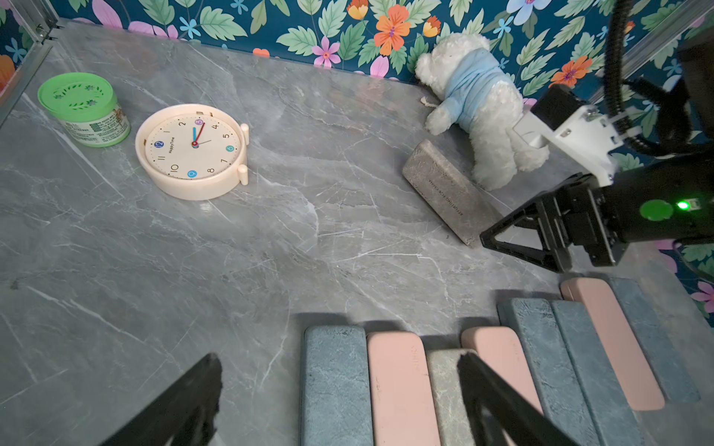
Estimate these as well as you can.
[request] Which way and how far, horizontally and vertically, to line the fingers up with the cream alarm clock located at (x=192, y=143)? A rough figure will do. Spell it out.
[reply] Left eight inches and up one inch.
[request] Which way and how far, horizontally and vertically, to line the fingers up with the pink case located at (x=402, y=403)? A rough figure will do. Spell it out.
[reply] Right two inches and down seven inches.
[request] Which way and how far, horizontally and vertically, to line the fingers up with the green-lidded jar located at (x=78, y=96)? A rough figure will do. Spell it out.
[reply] Left twelve inches and up three inches.
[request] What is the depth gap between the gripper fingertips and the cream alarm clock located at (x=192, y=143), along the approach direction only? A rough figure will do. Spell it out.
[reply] Eleven inches.
